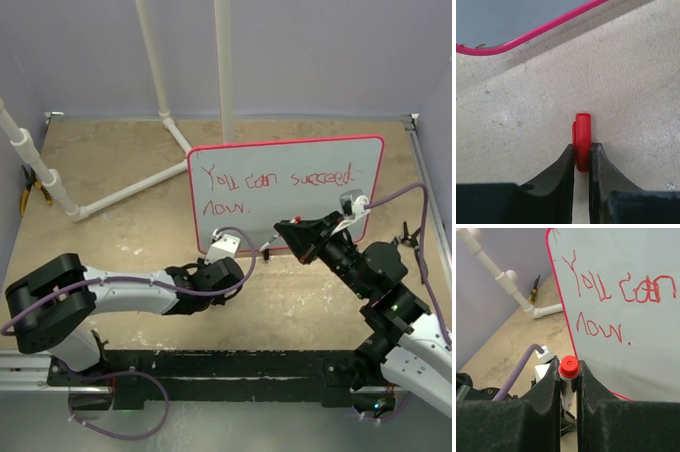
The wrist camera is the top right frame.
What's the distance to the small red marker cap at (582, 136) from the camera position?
approx. 14.1 cm
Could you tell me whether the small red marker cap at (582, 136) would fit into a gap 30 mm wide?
yes
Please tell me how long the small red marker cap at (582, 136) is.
approx. 4.2 cm
